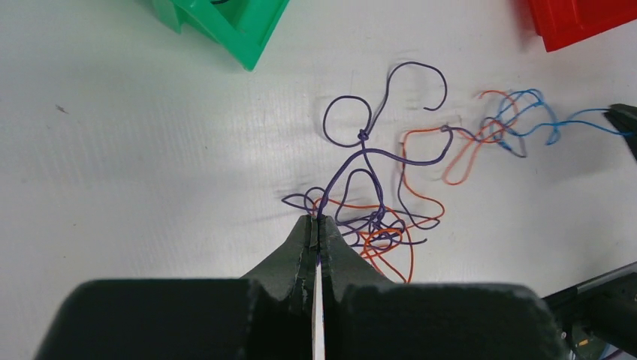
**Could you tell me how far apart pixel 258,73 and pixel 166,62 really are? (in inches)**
2.5 in.

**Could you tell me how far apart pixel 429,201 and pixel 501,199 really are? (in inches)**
3.9 in.

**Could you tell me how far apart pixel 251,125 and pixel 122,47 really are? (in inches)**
3.8 in.

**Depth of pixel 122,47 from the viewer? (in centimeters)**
21.1 cm.

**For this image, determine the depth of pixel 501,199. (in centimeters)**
35.5 cm.

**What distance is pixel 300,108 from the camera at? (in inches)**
10.3 in.

